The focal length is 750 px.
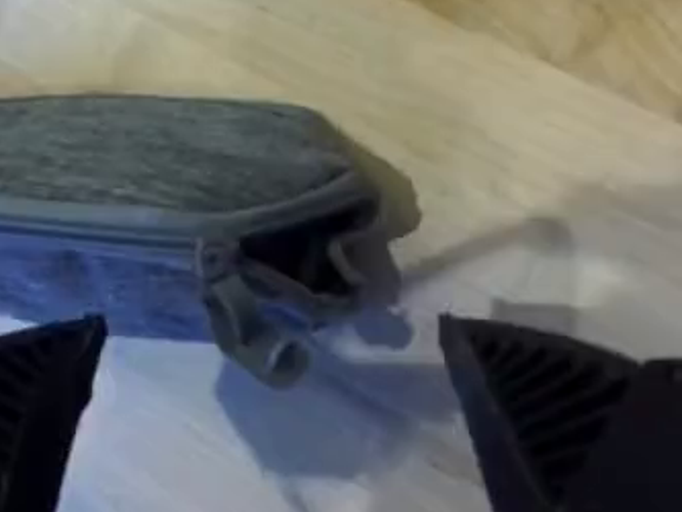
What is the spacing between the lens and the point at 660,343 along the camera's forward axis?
0.823ft

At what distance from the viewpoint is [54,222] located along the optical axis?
0.206 metres

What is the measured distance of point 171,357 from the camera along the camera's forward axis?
0.296 meters

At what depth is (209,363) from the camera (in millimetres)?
292

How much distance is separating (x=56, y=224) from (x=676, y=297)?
19.3 cm

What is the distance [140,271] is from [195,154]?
0.040 meters

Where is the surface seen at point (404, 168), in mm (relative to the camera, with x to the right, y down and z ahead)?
(22, -31, 270)

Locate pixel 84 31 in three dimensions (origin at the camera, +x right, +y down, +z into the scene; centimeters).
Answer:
(-10.6, -9.3, 30.1)

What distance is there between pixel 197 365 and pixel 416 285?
0.304 feet

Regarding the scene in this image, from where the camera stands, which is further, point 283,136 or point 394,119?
point 394,119

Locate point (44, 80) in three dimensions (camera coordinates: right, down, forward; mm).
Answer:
(-126, -74, 307)

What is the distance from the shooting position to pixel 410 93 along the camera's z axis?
0.882 ft

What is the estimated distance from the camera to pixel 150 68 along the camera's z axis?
0.966 ft

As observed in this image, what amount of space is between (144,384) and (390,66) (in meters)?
0.157

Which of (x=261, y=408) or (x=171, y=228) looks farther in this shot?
(x=261, y=408)

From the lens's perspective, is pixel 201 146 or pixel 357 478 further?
pixel 357 478

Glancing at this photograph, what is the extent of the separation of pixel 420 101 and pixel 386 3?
0.038 m

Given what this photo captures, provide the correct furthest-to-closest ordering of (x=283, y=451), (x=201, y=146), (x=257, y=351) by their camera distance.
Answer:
(x=283, y=451), (x=201, y=146), (x=257, y=351)

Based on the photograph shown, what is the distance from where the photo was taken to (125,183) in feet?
0.710

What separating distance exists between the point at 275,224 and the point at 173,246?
1.18 inches

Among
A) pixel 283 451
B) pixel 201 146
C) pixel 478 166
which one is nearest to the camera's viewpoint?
pixel 201 146

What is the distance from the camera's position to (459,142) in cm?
26.5

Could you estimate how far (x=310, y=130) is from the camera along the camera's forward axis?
0.261 metres
